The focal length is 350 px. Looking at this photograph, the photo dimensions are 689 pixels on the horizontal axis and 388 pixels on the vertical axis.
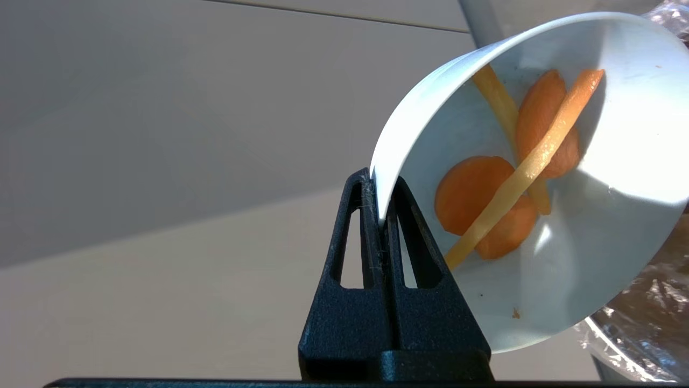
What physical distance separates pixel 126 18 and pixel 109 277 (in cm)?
22.3

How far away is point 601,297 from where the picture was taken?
6.90 inches

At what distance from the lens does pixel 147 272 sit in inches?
10.00

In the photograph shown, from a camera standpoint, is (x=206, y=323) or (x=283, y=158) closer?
(x=206, y=323)

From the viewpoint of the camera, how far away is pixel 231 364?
26.0cm

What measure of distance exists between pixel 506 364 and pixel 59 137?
0.46 meters

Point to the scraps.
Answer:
(517,177)

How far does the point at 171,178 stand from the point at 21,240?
0.10 meters

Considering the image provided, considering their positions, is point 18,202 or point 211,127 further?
point 211,127

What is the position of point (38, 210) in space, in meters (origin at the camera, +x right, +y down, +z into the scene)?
(-0.209, 0.007, 0.236)

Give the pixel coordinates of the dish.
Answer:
(564, 225)

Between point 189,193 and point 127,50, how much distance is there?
136mm

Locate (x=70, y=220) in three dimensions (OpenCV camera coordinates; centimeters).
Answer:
(-19.2, 1.4, 24.3)

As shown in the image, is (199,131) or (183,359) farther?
(199,131)

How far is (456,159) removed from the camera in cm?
18.1

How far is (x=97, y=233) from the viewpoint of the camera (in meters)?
0.25

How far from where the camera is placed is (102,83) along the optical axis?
0.912ft

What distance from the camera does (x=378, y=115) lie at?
1.321 ft

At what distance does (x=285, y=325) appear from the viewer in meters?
0.29
